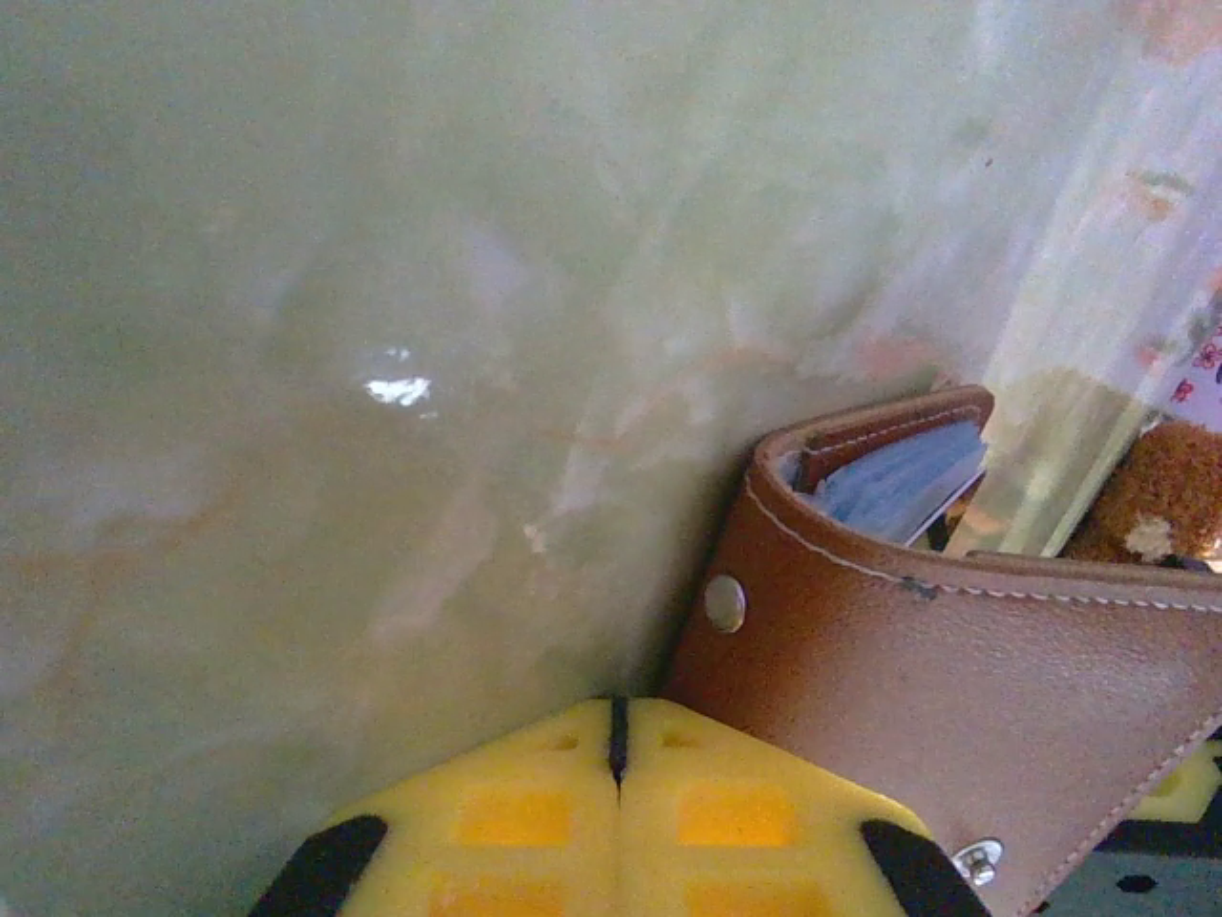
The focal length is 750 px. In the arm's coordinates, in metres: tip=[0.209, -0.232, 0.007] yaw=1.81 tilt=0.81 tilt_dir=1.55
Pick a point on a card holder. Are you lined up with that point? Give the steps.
Card holder: pixel (917, 669)
Where the gripper would land if lowered straight down: (619, 692)
Offset right in the picture ≈ 0.017 m
Offset up in the picture ≈ 0.016 m
Picture right, in the arm's axes = (cos(yaw), sin(yaw)) = (cos(1.81), sin(1.81)) = (-0.237, 0.972)
Picture up, in the arm's axes = (-sin(yaw), cos(yaw)) = (-0.972, -0.237)
Move = offset right × picture right + offset up × picture up = 0.017 × (-0.237, 0.972) + 0.016 × (-0.972, -0.237) = (-0.020, 0.013) m
Target = tip + move = (0.209, -0.232) + (-0.020, 0.013) = (0.189, -0.219) m
Length of the move = √((-0.020)² + 0.013²) = 0.024 m
Lined up (within 0.02 m)? 0.024 ≥ 0.02, so no
